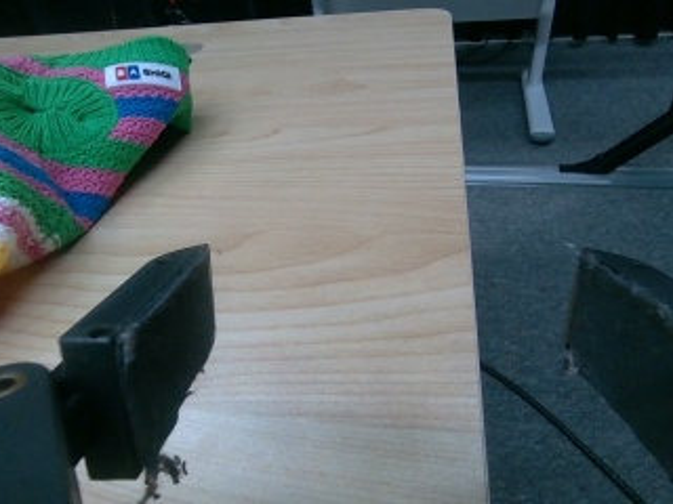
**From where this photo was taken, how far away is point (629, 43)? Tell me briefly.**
The scene depth at point (629, 43) is 191.9 cm.

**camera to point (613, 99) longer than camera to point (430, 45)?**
Yes

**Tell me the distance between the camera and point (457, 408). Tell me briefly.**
Point (457, 408) appears at a camera distance of 13.5 cm.

